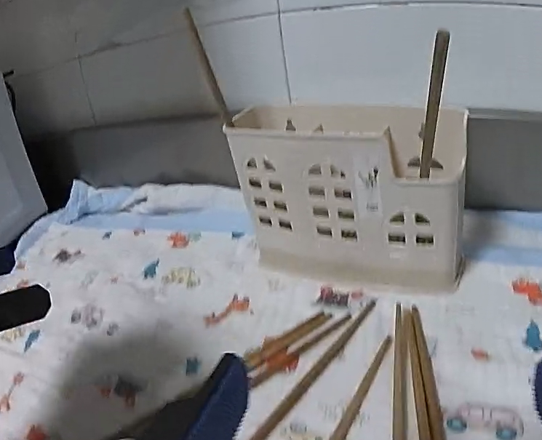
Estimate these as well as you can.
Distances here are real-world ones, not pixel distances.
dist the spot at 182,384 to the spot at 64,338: 16.1 centimeters.
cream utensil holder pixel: 351,203
